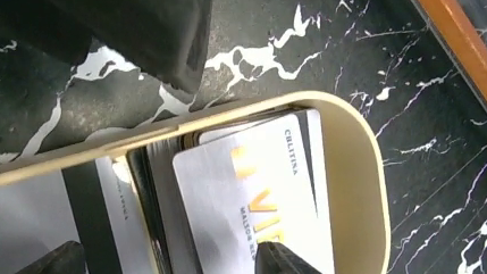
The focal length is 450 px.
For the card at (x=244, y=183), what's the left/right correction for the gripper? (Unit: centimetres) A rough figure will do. 3 to the right
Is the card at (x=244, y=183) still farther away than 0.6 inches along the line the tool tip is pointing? Yes
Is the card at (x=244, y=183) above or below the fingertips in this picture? Above
